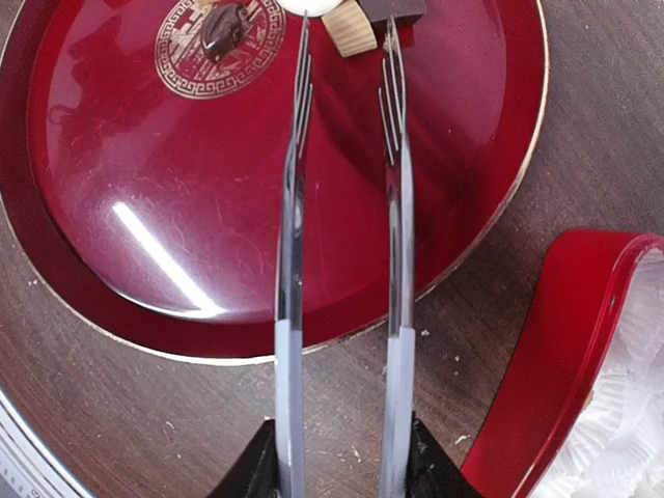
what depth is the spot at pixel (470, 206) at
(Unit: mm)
136

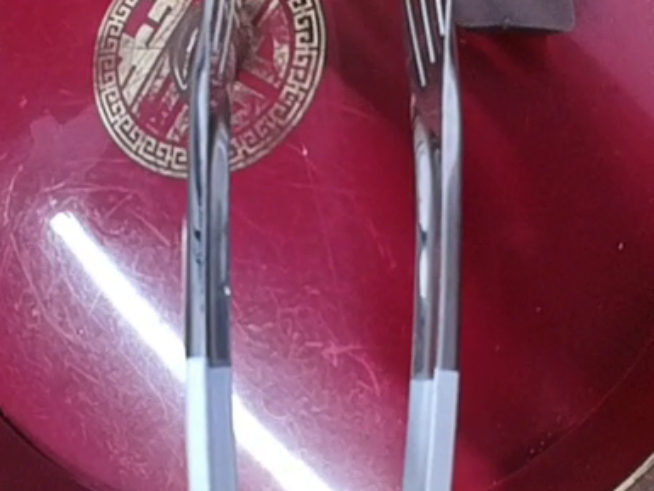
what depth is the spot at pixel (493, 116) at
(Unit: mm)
134

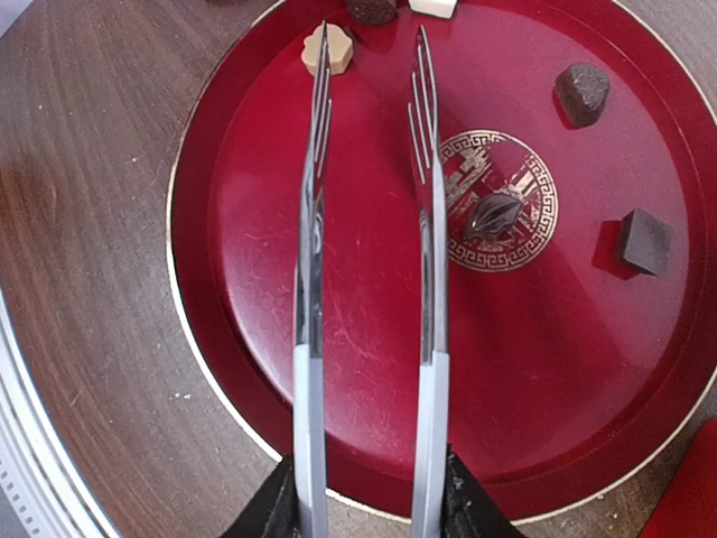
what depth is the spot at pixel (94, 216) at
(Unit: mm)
196

